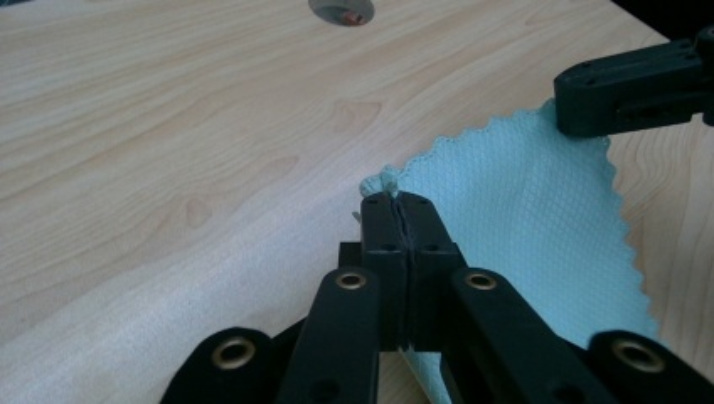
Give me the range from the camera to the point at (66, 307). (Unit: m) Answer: I'd estimate 0.143 m.
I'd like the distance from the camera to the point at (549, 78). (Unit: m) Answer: Maybe 0.273 m.
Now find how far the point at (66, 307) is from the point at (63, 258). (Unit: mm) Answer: Straight line: 22 mm.
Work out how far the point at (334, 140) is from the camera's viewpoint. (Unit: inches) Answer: The point at (334, 140) sits about 8.2 in away.
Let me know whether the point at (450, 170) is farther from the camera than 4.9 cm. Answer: Yes.
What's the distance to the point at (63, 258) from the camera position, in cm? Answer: The depth is 15.2 cm.
